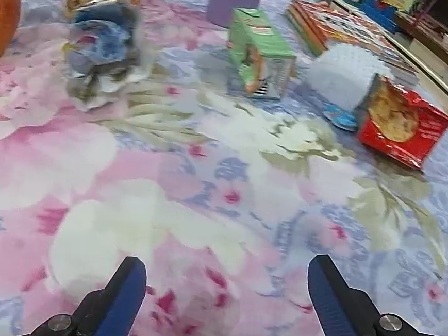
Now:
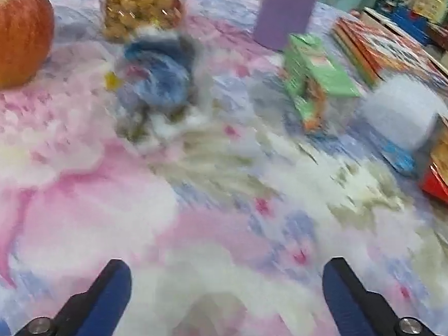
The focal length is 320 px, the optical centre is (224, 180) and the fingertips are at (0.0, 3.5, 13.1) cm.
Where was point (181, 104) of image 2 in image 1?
[124, 65]
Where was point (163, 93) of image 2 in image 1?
[107, 54]
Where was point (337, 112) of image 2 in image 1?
[276, 74]
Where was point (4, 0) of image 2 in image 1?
out of view
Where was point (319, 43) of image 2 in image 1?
[263, 15]
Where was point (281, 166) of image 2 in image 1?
[218, 120]
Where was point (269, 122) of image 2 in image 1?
[213, 86]
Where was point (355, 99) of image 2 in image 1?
[292, 61]
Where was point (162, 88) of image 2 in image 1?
[107, 50]
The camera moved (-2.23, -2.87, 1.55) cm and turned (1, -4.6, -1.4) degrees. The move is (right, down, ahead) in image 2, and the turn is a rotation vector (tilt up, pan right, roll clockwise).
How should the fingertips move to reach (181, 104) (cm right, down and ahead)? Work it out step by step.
Match in image 1: (124, 65)
Lens distortion: too large to triangulate
Estimated depth ≈ 18.3 cm
Right of the camera = (x - centre x) · depth / focal length = (181 - 224) · 18.3 / 320 = -2.5 cm
Down from the camera = (y - centre y) · depth / focal length = (104 - 180) · 18.3 / 320 = -4.3 cm
Offset = (right, down, depth) - fingertips = (-2.5, -4.3, 18.3) - (0.0, 3.5, 13.1) = (-2.5, -7.8, 5.2) cm
Between the fingers? no
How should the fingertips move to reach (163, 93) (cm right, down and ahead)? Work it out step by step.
Match in image 1: (107, 54)
Lens distortion: too large to triangulate
Estimated depth ≈ 16.7 cm
Right of the camera ≈ -3.3 cm
Down from the camera ≈ -4.7 cm
Offset = (right, down, depth) - fingertips = (-3.3, -4.7, 16.7) - (0.0, 3.5, 13.1) = (-3.3, -8.2, 3.6) cm
Between the fingers? no
